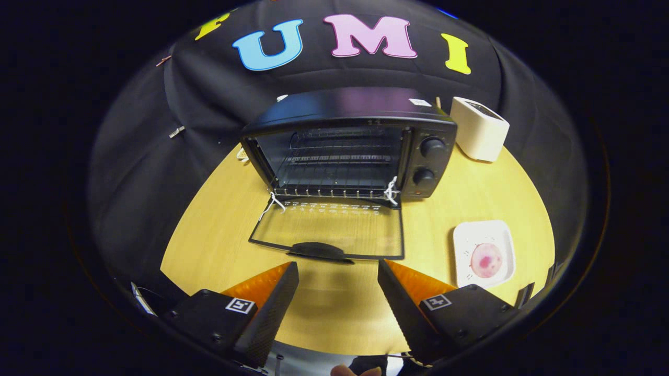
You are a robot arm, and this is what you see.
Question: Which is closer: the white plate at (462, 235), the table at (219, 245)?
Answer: The white plate

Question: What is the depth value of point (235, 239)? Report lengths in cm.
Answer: 32.5 cm

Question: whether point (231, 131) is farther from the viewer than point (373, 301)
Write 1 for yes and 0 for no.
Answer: 1

